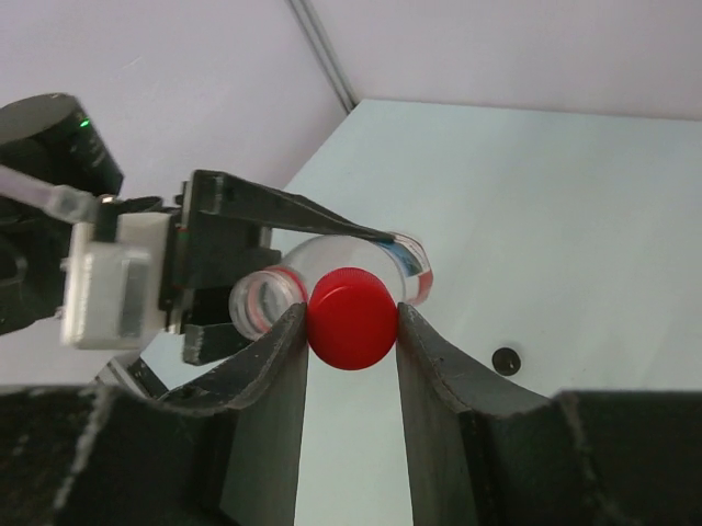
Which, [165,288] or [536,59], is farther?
[536,59]

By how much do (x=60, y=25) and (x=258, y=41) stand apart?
1.050 ft

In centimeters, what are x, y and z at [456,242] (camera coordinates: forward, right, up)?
(61.0, 14.3, 3.3)

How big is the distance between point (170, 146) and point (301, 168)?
0.259 metres

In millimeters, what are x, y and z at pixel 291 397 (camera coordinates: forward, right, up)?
(104, -16, -32)

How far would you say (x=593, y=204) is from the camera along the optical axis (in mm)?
553

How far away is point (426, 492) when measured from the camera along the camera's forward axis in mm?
88

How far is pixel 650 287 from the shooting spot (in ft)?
1.511

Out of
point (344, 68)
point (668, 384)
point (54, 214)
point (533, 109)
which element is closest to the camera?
point (54, 214)

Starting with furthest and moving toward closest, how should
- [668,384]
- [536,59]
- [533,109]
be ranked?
1. [533,109]
2. [536,59]
3. [668,384]

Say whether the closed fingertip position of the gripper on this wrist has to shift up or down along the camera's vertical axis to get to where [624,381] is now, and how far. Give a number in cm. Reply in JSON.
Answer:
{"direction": "down", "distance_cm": 9.8}

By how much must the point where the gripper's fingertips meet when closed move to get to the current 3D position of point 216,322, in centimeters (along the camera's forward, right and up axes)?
(8.8, -7.6, -1.5)

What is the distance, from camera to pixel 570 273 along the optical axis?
1.674 feet

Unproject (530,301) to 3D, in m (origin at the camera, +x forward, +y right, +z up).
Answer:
(0.510, 0.208, -0.043)

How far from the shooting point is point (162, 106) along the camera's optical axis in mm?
719

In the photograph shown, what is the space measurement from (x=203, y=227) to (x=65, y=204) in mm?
70

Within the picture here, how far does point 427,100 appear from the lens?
2.786 feet

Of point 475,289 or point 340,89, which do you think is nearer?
point 475,289

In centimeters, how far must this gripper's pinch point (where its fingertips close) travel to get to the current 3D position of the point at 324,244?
9.6

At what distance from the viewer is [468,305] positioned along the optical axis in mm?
544

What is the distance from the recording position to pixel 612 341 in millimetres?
446

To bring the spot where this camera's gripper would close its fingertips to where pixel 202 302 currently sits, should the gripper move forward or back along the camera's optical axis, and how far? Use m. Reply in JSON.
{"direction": "forward", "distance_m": 0.085}

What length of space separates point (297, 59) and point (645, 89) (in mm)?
617

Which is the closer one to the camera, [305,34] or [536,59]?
[536,59]

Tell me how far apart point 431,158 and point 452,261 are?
0.768ft

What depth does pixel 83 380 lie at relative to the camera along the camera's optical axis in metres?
0.762

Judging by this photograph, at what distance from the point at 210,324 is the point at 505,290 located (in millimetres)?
408
